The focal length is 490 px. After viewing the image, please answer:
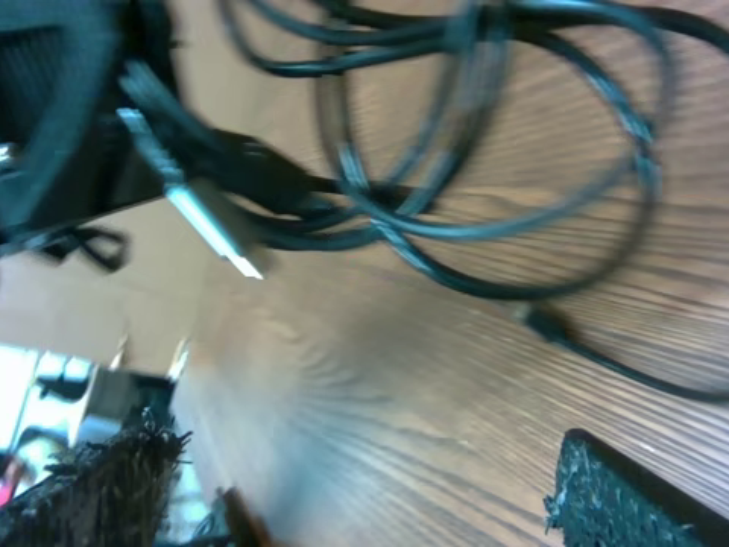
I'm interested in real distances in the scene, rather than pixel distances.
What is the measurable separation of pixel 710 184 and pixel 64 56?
0.25 m

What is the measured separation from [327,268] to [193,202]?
15.58 inches

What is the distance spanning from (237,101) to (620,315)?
33.44 inches

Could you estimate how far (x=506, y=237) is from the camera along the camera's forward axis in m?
0.31

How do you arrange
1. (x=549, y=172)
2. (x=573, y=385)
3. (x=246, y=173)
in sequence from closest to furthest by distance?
(x=246, y=173) < (x=573, y=385) < (x=549, y=172)

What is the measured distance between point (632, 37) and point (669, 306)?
0.508 feet

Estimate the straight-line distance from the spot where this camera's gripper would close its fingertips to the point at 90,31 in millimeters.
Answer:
105

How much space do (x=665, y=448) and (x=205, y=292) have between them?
0.81 m

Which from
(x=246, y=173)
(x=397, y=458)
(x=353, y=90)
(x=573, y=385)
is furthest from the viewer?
(x=353, y=90)

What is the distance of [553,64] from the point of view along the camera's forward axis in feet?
1.03

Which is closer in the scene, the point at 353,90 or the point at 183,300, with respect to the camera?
the point at 353,90

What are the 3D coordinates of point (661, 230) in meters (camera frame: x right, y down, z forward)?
(0.139, -0.020, 0.229)

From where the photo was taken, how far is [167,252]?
0.88 meters

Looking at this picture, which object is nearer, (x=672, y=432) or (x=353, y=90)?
(x=672, y=432)

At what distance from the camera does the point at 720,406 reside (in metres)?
0.19

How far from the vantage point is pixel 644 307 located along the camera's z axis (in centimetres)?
22.6

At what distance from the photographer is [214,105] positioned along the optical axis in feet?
2.97

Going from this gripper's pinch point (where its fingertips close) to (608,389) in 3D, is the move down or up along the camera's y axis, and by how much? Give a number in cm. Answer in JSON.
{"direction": "down", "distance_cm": 2.0}

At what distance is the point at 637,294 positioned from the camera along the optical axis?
230mm

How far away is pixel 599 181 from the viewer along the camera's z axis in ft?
0.86

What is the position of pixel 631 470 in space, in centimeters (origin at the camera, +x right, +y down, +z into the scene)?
(4.0, 3.0, 7.4)

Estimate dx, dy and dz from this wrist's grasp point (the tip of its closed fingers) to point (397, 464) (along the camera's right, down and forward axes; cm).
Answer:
(2.2, 9.7, 24.6)

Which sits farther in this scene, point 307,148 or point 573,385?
point 307,148

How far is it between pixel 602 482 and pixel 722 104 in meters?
0.22

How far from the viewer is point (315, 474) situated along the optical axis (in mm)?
427

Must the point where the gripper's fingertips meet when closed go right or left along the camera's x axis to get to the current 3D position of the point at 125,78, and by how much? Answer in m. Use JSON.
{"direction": "left", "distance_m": 0.055}

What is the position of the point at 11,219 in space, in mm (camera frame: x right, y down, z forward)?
(-100, -15, 139)
